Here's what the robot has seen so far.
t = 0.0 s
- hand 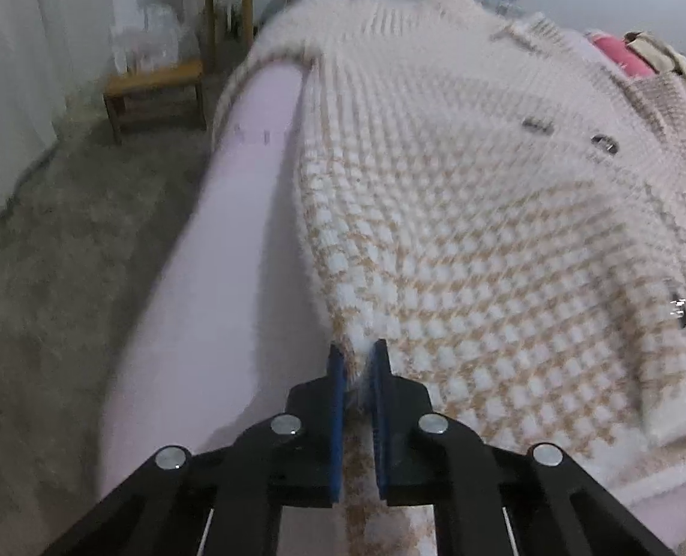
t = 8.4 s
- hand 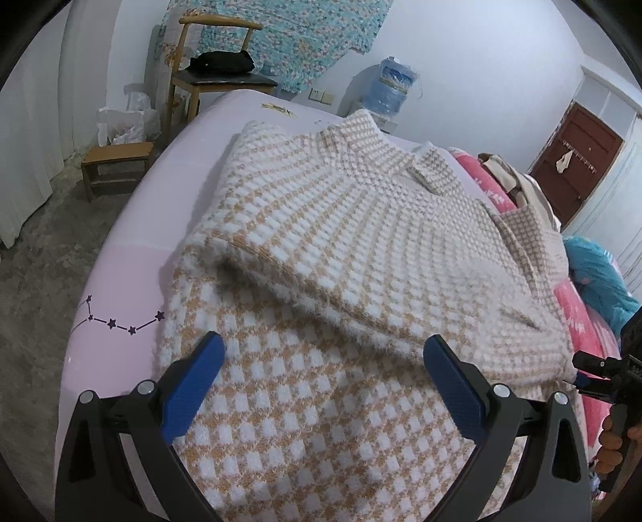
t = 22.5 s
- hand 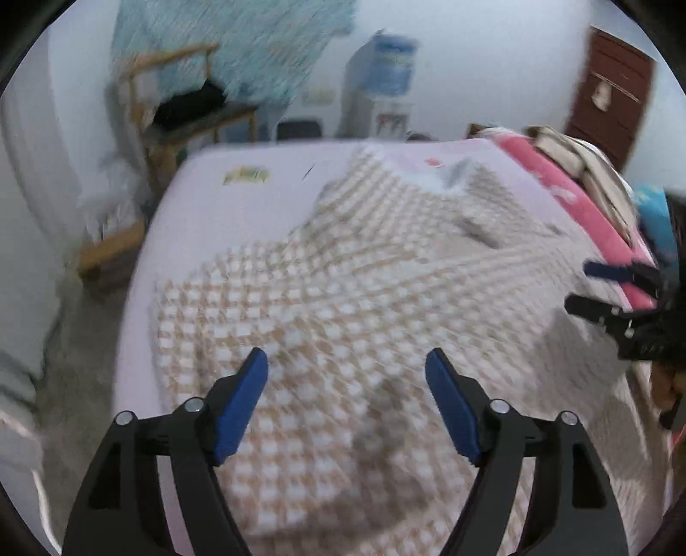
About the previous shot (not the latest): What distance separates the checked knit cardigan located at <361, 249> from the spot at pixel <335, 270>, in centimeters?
~3.6 centimeters
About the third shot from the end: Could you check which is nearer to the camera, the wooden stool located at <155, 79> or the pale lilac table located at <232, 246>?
The pale lilac table.
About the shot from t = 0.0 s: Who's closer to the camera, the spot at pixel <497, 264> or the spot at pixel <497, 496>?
Closer: the spot at pixel <497, 496>
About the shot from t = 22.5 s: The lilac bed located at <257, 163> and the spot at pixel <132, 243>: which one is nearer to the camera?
The lilac bed located at <257, 163> is closest.
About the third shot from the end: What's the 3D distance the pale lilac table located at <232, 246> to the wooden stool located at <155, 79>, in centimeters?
Estimated: 95.0 centimeters.
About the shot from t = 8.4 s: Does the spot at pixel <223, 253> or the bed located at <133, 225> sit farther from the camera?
It would be the bed located at <133, 225>.
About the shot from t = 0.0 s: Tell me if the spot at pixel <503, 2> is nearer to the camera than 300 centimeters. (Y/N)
Y
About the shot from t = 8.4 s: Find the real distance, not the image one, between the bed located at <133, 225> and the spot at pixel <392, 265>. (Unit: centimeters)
Somewhere around 17.9 centimeters.
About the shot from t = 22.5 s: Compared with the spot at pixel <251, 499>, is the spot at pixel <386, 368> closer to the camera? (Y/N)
N
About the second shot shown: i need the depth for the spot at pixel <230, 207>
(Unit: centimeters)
I'd say 12.2 centimeters.
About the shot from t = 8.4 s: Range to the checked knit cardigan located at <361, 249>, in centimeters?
The depth is 15.6 centimeters.
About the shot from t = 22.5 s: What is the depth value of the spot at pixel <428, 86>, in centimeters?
Estimated at 114.4 centimeters.
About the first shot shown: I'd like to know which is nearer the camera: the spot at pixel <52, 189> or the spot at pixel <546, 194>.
The spot at pixel <546, 194> is in front.
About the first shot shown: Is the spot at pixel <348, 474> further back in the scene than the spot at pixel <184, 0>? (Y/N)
N
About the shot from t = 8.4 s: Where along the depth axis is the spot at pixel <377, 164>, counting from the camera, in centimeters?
Roughly 28.6 centimeters.
